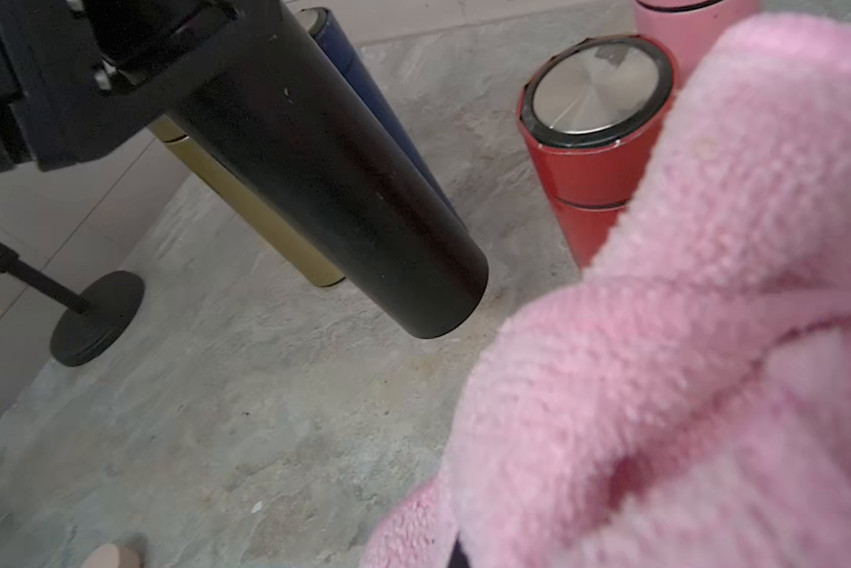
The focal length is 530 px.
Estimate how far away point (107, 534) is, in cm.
44.1
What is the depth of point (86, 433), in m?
0.521
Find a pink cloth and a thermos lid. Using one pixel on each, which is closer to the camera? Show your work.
Pink cloth: at (689, 488), depth ≈ 5.8 cm
Thermos lid: at (594, 94), depth ≈ 20.2 cm
Comparison: 5.8 < 20.2
Closer to the camera: pink cloth
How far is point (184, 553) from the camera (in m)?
0.404
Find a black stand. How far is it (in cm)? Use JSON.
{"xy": [101, 311], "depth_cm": 61.6}
